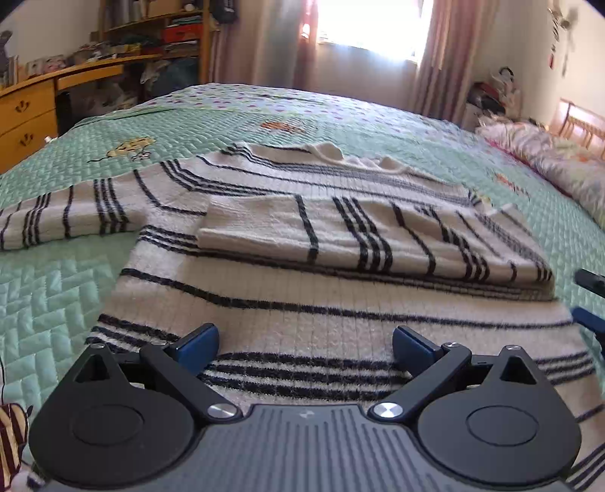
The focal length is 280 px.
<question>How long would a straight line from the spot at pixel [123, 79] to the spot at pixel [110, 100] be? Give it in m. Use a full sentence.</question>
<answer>Measured in 3D, the distance from the spot at pixel [123, 79] to the spot at pixel [110, 100] is 0.198 metres.</answer>
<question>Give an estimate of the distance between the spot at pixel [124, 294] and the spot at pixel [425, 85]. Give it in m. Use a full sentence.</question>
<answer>Measured in 3D, the distance from the spot at pixel [124, 294] to the spot at pixel [425, 85] is 2.454 metres.</answer>
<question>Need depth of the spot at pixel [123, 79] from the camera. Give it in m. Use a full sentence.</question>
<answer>Along the camera's viewing axis, the spot at pixel [123, 79] is 1.387 metres out.</answer>
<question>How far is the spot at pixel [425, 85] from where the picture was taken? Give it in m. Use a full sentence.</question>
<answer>In camera coordinates, the spot at pixel [425, 85] has a depth of 1.811 metres.</answer>
